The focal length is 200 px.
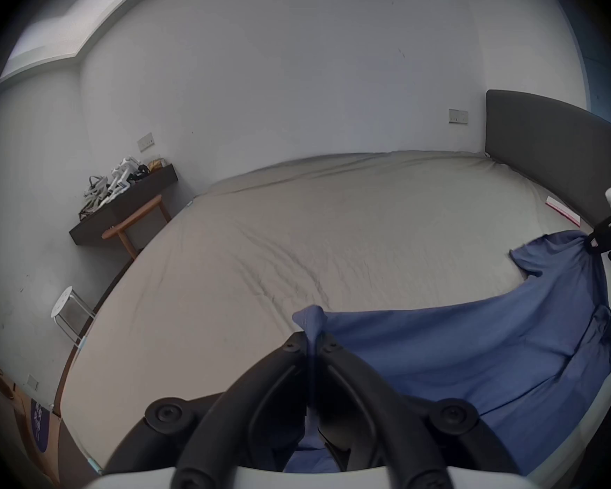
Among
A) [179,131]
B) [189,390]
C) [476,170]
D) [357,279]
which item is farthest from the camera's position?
[179,131]

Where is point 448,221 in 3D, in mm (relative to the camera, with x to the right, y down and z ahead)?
(378, -63, 436)

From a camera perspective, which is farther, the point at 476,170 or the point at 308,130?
the point at 308,130

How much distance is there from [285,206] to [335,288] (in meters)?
0.40

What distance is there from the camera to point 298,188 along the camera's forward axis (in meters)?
0.78

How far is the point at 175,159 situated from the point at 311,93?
1009 millimetres

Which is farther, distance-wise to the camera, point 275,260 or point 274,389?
point 275,260

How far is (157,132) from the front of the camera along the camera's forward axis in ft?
3.29

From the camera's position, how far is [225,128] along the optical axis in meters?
1.03

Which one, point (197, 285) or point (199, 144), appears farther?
point (199, 144)

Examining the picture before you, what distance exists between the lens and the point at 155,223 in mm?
1389

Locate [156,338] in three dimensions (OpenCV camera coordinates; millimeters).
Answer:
(-314, 194, 309)

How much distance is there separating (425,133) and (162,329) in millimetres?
1532

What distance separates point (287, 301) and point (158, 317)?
31.3 centimetres

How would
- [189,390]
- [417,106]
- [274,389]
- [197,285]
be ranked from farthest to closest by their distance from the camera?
[417,106] > [197,285] > [189,390] > [274,389]

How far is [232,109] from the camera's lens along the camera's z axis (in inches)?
38.03

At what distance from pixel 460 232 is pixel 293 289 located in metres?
0.42

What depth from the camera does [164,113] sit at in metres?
0.93

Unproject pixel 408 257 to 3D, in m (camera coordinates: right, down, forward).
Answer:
(0.211, 0.025, 0.371)

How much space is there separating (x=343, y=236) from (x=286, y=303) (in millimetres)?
218

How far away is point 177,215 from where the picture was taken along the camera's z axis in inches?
34.62

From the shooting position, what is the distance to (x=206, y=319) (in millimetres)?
338

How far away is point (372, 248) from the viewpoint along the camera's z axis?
41.5cm
